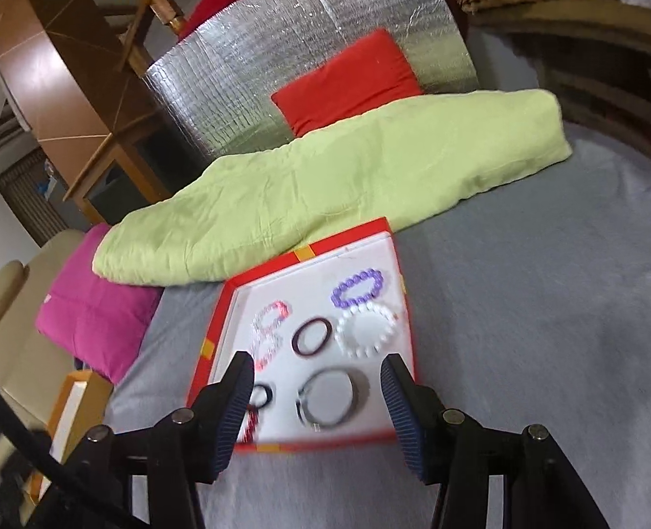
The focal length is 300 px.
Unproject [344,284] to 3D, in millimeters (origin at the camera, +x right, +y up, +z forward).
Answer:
(23, -24, 359)

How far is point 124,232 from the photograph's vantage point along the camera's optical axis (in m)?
0.529

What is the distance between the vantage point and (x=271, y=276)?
0.446m

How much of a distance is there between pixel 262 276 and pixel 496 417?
1.202 ft

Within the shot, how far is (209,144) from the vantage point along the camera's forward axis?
0.978 m

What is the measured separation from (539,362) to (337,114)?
777 mm

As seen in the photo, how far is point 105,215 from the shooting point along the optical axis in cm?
95.8

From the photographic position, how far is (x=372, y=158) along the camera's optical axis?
0.433m

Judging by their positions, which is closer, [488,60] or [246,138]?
[488,60]

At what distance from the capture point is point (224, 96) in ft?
2.800

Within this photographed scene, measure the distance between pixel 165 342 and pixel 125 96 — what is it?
3.117 feet

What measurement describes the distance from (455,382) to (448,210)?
242 millimetres

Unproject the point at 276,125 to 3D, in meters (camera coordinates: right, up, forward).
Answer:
(-0.159, 0.469, 0.925)

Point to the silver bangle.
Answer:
[332, 397]

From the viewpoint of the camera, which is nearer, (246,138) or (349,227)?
(349,227)

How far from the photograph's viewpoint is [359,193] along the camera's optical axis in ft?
1.381

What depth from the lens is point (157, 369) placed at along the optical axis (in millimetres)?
425

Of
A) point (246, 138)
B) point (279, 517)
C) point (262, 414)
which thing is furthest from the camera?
point (246, 138)
